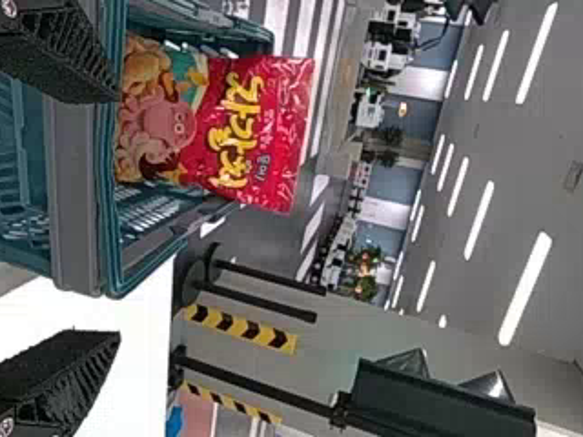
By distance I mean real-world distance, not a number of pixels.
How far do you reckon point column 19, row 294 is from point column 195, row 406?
Approximately 2.99 metres.
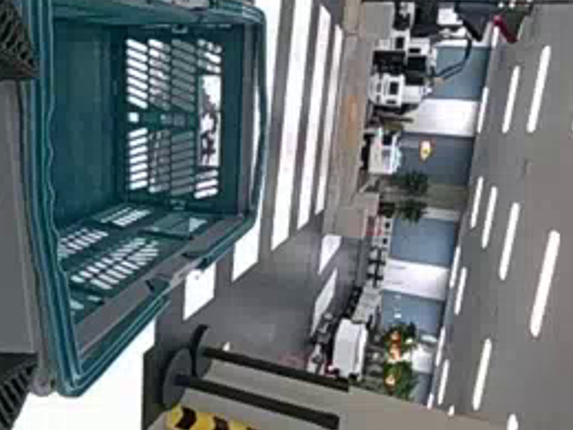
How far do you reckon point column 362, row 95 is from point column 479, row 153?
Approximately 6.55 metres.
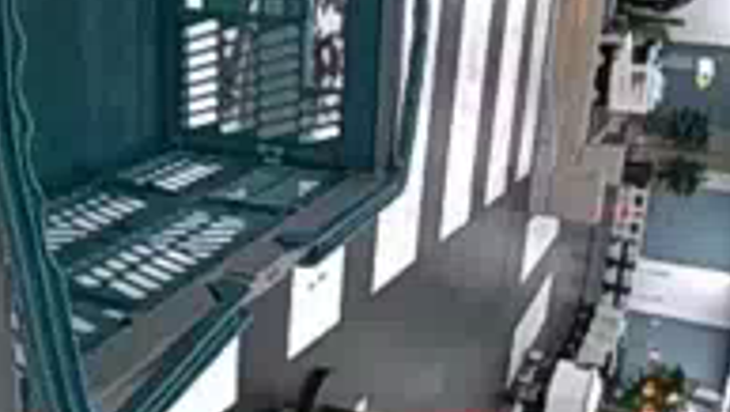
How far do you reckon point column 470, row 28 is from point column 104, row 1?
Approximately 3.74 metres.
